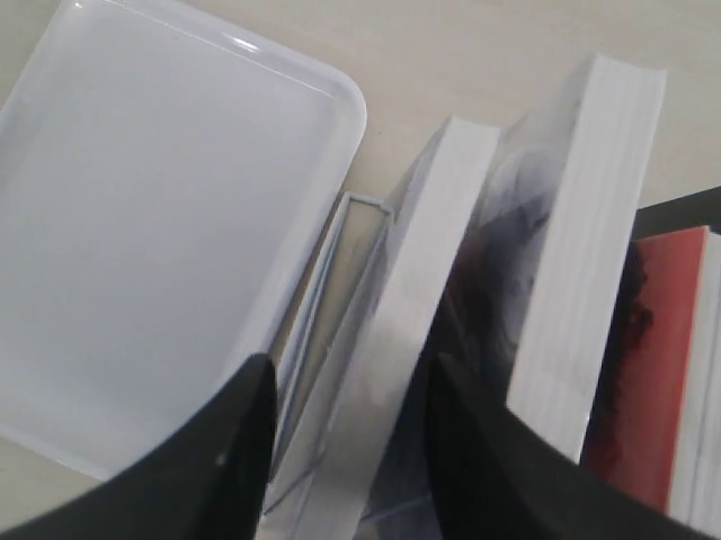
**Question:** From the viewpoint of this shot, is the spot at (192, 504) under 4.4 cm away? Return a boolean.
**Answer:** False

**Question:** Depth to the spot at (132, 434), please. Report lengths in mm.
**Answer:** The spot at (132, 434) sits about 302 mm away.

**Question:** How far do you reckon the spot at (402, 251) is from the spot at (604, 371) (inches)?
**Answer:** Around 2.7 in, point to point.

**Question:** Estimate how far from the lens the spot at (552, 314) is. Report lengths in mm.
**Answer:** That's 115 mm.

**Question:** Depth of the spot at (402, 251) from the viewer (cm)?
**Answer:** Somewhere near 11.8 cm.

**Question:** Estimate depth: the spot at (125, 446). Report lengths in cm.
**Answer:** Roughly 30.0 cm from the viewpoint.

